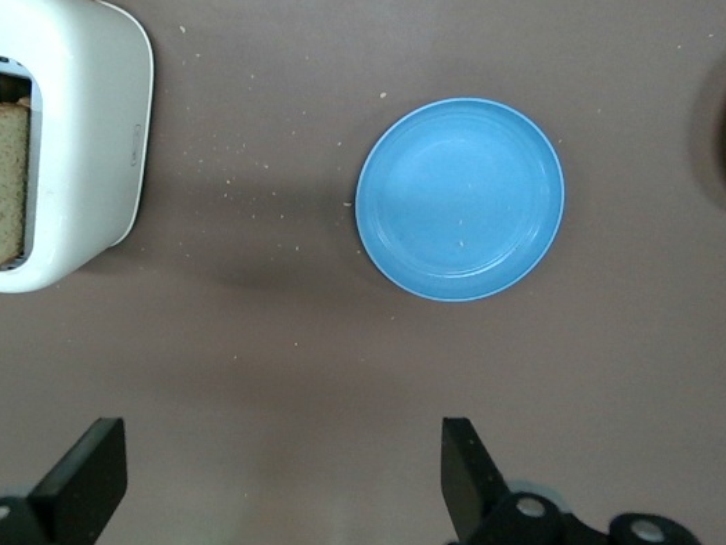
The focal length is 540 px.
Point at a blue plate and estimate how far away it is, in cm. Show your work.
Location: (461, 184)
Edge pixels: (356, 199), (563, 199)
Span in pixels = 563 − 356 = 207 px
True span ≈ 19.8 cm
Depth = focal length × true span / span in pixels = 540 × 19.8 / 207 = 51.7 cm
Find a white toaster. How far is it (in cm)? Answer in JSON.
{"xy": [49, 43], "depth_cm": 34.7}
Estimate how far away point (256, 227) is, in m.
0.543
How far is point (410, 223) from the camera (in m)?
0.533
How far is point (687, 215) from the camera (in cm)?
53.3
